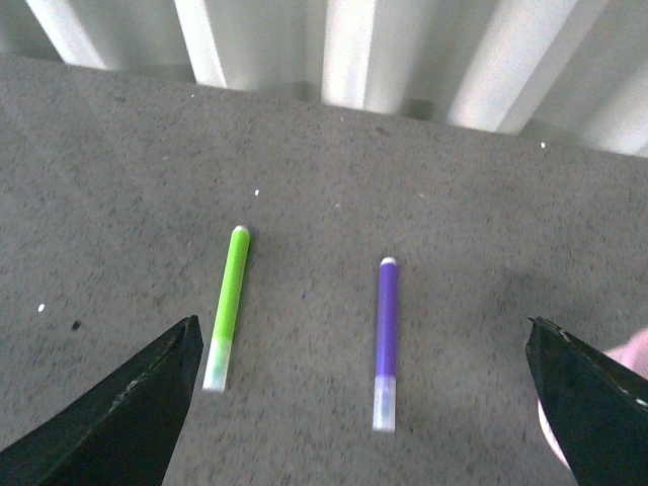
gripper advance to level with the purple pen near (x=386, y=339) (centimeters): 15.3
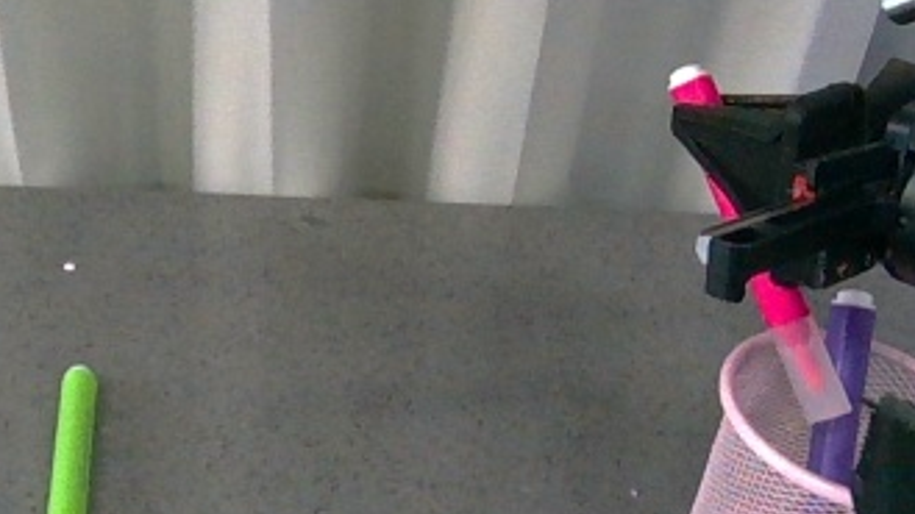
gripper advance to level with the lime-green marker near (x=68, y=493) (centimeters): 25.5
